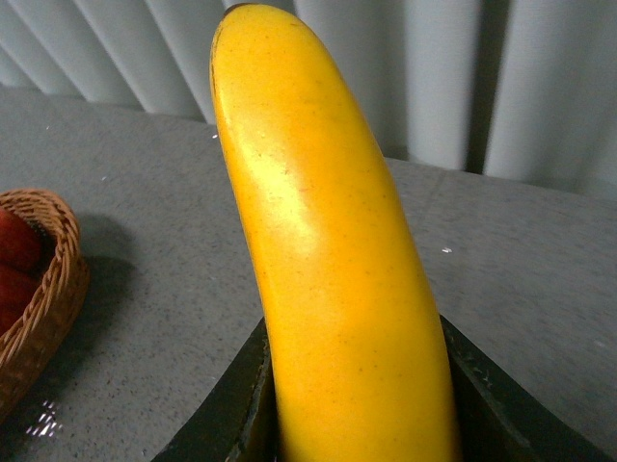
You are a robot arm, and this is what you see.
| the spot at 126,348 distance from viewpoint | 13.1 inches |
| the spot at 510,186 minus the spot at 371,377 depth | 11.0 inches |
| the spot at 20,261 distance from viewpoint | 14.4 inches |
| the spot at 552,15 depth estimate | 9.7 inches |
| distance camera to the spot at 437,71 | 12.4 inches |
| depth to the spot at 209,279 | 14.1 inches |
